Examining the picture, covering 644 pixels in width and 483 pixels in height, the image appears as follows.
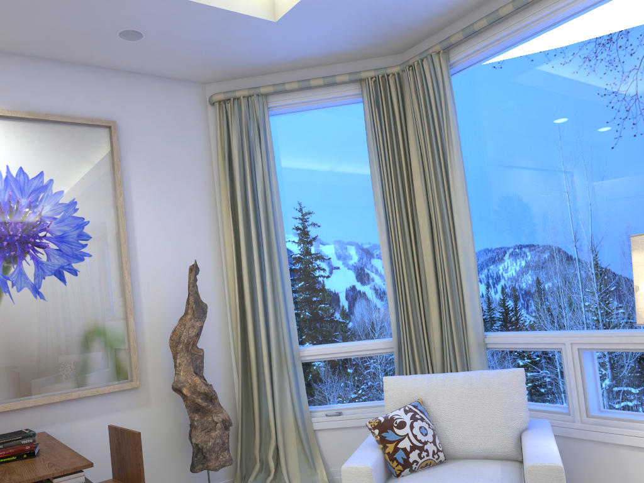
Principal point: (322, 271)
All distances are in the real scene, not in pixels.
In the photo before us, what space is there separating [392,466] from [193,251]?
5.69 feet

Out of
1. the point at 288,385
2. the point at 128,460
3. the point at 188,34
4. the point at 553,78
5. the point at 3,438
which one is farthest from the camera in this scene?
the point at 288,385

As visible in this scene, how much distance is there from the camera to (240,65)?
3.25 meters

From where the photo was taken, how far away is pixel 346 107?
3.42 m

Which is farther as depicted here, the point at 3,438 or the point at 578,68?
the point at 578,68

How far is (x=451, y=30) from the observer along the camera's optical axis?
3017 mm

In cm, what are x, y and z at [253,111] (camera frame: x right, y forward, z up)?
(-41, 336, 96)

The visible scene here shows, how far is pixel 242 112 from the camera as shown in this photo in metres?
3.34

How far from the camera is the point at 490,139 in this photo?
2.95 metres

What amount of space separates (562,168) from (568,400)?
3.59 feet

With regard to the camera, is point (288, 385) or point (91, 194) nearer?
point (91, 194)

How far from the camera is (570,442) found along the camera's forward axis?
8.53 ft

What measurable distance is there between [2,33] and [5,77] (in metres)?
0.24

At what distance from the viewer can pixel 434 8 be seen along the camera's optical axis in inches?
111

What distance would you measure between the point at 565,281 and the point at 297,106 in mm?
1839

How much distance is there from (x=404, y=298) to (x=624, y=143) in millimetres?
1359

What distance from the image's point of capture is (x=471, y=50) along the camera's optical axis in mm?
2903

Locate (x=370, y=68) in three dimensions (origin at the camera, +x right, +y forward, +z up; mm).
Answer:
(288, 3336, 1213)

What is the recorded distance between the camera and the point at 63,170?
2.90 metres

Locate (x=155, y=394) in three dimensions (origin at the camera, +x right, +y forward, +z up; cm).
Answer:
(-92, 307, -68)

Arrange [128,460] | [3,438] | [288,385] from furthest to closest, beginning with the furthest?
[288,385] → [128,460] → [3,438]

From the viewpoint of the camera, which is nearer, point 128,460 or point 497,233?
point 128,460

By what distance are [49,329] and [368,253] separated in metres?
1.79
